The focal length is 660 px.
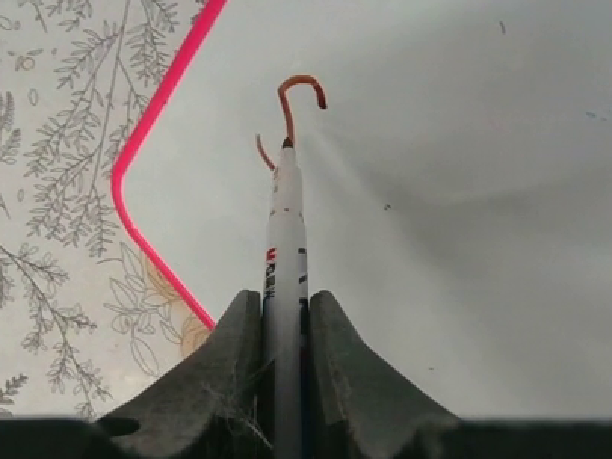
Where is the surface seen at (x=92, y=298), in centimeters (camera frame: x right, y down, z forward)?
(-9.9, 3.2, 30.1)

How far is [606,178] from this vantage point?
0.157 metres

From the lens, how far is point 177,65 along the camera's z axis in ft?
0.717

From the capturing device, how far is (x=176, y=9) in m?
0.310

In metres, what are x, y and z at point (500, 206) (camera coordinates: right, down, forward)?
(0.052, -0.006, 0.176)

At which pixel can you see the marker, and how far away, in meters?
[287,209], 0.159 meters

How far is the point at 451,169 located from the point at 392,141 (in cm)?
1.9

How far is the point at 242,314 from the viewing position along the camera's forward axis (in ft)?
0.409

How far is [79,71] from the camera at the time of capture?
0.307m

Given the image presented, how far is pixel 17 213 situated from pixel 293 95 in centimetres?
17.2

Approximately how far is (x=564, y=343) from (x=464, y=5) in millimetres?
97

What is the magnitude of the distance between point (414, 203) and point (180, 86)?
90mm

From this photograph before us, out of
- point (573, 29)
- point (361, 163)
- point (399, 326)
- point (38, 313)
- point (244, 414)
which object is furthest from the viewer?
point (38, 313)

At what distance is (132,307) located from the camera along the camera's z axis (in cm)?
30.1

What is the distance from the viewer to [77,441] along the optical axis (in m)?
0.034

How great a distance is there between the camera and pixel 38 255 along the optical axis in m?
0.301

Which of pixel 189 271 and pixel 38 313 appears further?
pixel 38 313

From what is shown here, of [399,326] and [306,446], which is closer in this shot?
[306,446]
